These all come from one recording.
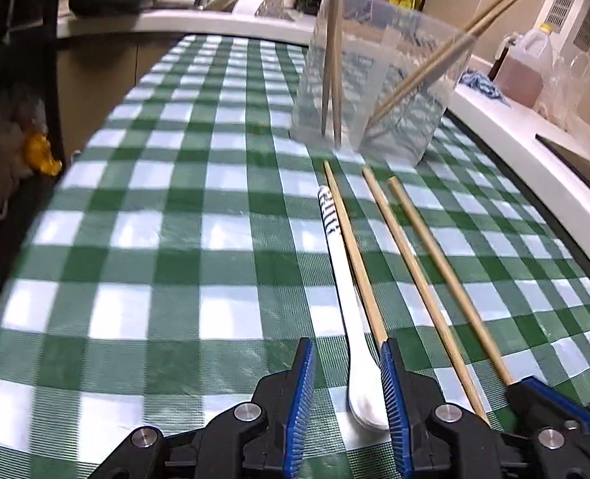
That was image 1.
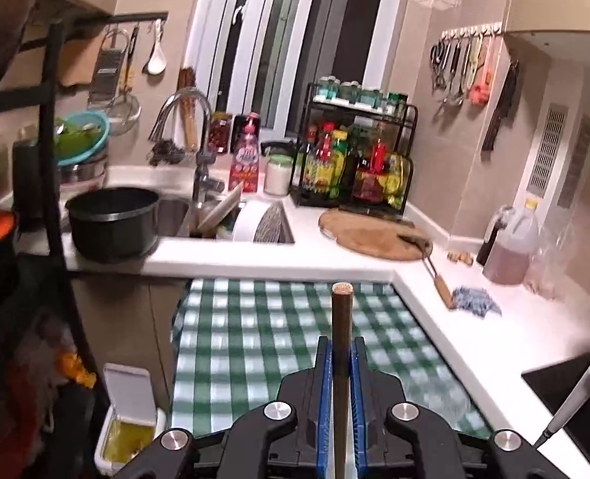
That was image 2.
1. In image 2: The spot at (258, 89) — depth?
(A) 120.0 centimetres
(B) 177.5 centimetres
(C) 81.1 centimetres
A
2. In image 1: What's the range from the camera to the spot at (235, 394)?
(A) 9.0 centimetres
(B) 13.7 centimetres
B
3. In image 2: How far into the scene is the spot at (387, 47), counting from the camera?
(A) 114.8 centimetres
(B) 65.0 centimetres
A
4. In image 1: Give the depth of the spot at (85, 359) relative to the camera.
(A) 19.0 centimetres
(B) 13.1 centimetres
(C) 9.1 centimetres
B
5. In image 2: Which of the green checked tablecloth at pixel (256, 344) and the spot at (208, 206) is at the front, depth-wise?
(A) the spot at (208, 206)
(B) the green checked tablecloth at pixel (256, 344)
B
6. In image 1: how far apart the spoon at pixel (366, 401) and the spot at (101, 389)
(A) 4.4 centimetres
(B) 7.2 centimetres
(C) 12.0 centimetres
C
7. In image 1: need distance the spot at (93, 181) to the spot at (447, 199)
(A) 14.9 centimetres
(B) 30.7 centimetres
B
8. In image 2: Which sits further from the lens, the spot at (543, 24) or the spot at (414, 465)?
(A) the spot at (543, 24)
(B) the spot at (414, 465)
A
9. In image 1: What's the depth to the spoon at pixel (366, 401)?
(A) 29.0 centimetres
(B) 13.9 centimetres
B
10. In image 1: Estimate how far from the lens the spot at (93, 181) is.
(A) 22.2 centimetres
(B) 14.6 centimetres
A
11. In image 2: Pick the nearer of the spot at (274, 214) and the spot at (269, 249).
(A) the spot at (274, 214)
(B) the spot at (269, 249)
B
